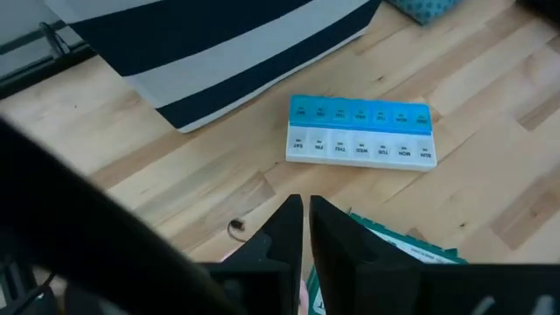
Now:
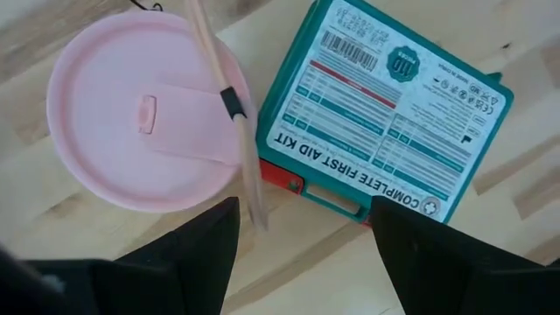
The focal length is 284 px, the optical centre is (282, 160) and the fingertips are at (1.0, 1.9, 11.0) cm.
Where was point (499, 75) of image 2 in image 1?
[455, 250]
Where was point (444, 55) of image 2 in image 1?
[413, 243]
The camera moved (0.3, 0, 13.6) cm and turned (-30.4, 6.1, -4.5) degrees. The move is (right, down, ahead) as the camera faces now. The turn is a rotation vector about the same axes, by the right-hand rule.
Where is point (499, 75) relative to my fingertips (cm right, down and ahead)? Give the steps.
Same point in image 1: (455, 250)
Lens distortion: small
With the camera's turn undone = (455, 250) rotated by (30.4, -6.1, 4.5) degrees = (410, 106)
Shift in x = 410 - 499 = -89 px
Pixels from centre = 410 - 282 = 128 px
Depth = (focal length × move right - pixels from centre × move ahead) / shift = (284 × 0.3 - 128 × 13.6) / (-89) = (85.2 - 1740.8) / (-89) = -1655.6 / (-89) = 18.6 cm
Right of the camera ≈ 14.4 cm
Down from the camera ≈ -5.6 cm
Offset = (right, down, depth) - fingertips = (14.4, -5.6, 18.6) - (1.0, 1.9, 11.0) = (13.4, -7.5, 7.6) cm
Between the fingers? no
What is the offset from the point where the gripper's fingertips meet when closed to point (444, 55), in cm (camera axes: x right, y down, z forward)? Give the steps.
Same point in image 1: (413, 243)
Lens distortion: small
With the camera's turn undone = (413, 243) rotated by (30.4, -6.1, 4.5) degrees = (375, 97)
Shift in x = 375 - 444 = -69 px
Pixels from centre = 375 - 282 = 93 px
Depth = (focal length × move right - pixels from centre × move ahead) / shift = (284 × 0.3 - 93 × 13.6) / (-69) = (85.2 - 1264.8) / (-69) = -1179.6 / (-69) = 17.1 cm
Right of the camera ≈ 10.0 cm
Down from the camera ≈ -6.3 cm
Offset = (right, down, depth) - fingertips = (10.0, -6.3, 17.1) - (1.0, 1.9, 11.0) = (9.0, -8.2, 6.1) cm
Between the fingers? no
